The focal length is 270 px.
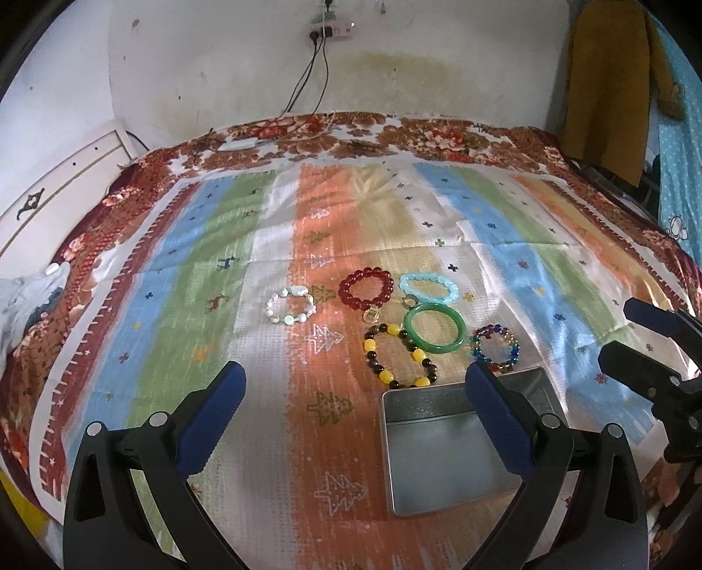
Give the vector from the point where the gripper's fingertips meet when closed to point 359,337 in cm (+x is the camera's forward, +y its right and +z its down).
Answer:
(16.3, 0.4, 1.8)

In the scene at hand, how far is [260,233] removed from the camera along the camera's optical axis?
43.8cm

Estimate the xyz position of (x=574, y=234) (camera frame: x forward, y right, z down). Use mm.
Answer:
(490, 538, -136)

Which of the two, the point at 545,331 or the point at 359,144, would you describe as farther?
the point at 359,144

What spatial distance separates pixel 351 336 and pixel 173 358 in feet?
0.70

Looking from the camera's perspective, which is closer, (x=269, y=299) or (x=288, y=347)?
(x=288, y=347)

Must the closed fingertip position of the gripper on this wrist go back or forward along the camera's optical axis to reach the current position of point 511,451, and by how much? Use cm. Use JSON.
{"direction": "back", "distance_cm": 6.8}

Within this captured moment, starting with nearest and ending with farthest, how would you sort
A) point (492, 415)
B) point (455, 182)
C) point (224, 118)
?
1. point (492, 415)
2. point (455, 182)
3. point (224, 118)

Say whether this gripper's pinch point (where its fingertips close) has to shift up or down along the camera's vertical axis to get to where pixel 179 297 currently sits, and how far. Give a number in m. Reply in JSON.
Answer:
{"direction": "up", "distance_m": 0.023}

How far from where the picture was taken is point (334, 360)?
272mm

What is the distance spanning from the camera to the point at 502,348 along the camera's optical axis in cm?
27.7

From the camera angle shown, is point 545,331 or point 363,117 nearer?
point 545,331

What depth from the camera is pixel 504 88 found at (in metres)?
0.83

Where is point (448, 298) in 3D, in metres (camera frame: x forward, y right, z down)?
(0.333, 0.120, 0.012)

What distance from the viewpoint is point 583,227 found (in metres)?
0.52

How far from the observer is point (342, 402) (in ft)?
0.78

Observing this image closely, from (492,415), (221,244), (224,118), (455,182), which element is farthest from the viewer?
(224,118)

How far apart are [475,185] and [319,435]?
67.3cm

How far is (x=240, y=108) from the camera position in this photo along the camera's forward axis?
2.682 feet

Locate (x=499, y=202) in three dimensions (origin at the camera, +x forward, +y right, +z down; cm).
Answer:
(56.0, 34.6, -21.0)

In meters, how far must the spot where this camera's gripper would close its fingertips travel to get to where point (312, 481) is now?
0.13

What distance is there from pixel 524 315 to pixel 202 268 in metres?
0.47

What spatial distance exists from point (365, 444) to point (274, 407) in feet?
0.29

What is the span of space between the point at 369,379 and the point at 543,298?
0.29 meters

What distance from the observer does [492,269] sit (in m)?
0.38

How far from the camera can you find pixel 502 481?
166mm

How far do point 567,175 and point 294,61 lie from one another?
1.17 meters
